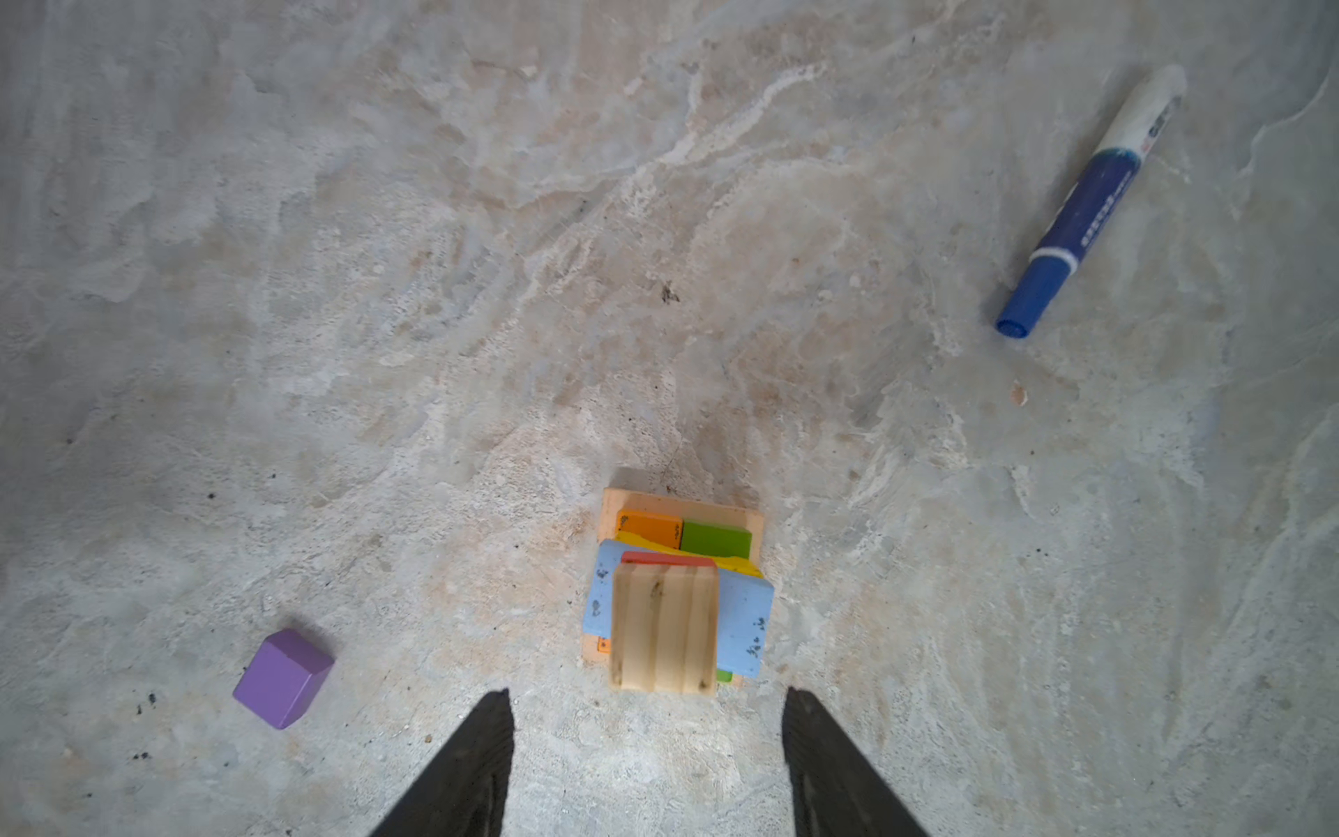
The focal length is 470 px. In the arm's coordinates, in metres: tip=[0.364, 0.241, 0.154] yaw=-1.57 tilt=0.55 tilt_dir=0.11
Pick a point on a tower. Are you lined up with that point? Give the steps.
Tower: at (664, 626)
Spot straight below the gripper: (646, 660)
Gap right in the picture ≈ 0.005 m
Gap up in the picture ≈ 0.008 m
Picture right, in the arm's axes = (cos(yaw), sin(yaw)) = (cos(-1.57), sin(-1.57)) = (0.001, -1.000)
Picture up, in the arm's axes = (-sin(yaw), cos(yaw)) = (1.000, 0.001)
Move = gap right × picture right + gap up × picture up = 0.005 × (0.001, -1.000) + 0.008 × (1.000, 0.001) = (0.008, -0.005) m
Goal = tip + move = (0.364, 0.241) + (0.008, -0.005) = (0.372, 0.236) m
Length of the move = √(0.008² + (-0.005)²) = 0.009 m
Lined up (within 0.02 m)? 0.009 < 0.02, so yes
